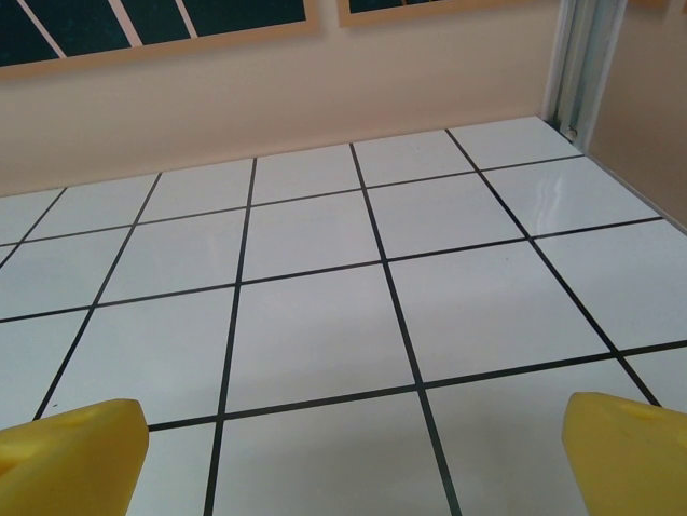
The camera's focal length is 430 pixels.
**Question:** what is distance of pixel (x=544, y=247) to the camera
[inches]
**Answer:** 11.1 in

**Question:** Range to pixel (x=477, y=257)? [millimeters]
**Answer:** 283 mm

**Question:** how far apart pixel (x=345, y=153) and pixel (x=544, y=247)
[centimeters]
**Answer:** 22.0 cm

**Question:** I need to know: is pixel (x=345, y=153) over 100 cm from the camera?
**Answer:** No

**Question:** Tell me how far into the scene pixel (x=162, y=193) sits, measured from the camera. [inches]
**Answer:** 16.0 in

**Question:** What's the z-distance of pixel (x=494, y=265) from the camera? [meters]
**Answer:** 0.275 m

